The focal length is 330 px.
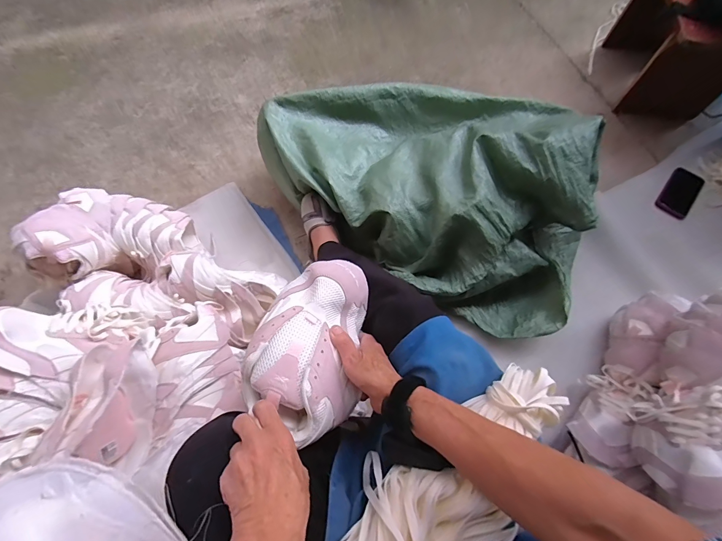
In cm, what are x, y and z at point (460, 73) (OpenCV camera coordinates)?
(37.5, -74.5, 125.5)

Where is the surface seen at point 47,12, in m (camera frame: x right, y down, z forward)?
(-1.312, -1.079, 1.408)

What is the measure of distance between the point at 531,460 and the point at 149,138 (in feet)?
4.267

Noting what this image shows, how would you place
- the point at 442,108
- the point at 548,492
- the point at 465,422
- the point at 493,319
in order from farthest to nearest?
the point at 442,108, the point at 493,319, the point at 465,422, the point at 548,492

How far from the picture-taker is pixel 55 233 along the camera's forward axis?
2.071ft

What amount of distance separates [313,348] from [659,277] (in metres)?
0.937

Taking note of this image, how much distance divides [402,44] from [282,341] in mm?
1392

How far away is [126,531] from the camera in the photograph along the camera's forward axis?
0.289 m

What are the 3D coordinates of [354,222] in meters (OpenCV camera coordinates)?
(-0.014, -0.111, 0.767)

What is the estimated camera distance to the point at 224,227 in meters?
0.918

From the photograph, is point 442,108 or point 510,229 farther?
point 442,108

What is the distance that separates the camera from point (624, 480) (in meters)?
0.575

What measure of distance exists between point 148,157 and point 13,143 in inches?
17.56

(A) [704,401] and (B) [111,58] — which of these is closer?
(A) [704,401]

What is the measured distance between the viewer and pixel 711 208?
0.968 m

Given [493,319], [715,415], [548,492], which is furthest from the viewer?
[493,319]

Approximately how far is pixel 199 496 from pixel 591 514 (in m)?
0.333

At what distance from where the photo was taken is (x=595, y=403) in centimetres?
65.0

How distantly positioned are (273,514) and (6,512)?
0.197 meters

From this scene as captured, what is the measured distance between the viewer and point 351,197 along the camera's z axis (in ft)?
2.547

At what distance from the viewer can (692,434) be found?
18.87 inches

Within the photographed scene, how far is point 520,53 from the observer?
1.323 meters

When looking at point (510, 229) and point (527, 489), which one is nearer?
point (527, 489)
